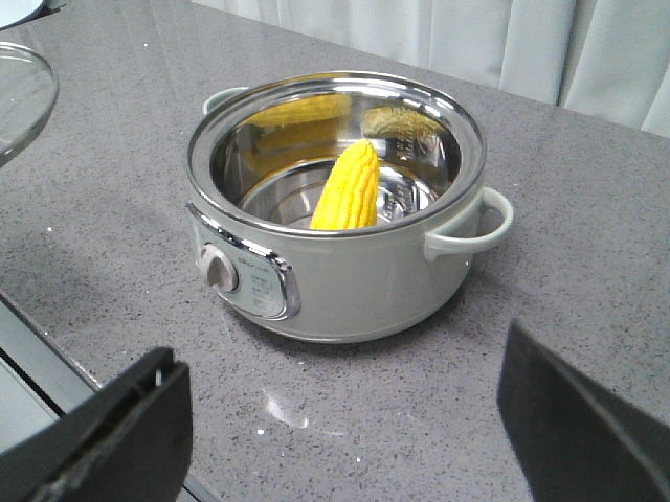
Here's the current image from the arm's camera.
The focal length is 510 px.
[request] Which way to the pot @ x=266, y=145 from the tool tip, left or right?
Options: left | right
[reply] left
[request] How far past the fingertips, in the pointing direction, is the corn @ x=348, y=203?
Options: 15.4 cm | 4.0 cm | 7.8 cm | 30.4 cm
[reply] 30.4 cm
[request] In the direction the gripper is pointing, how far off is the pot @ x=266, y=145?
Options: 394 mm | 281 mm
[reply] 394 mm
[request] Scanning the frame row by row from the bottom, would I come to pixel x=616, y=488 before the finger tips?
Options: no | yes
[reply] yes
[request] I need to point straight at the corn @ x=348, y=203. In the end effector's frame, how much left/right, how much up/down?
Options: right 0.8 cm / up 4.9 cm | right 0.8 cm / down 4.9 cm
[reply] right 0.8 cm / down 4.9 cm
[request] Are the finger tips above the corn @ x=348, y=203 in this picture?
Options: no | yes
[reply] no
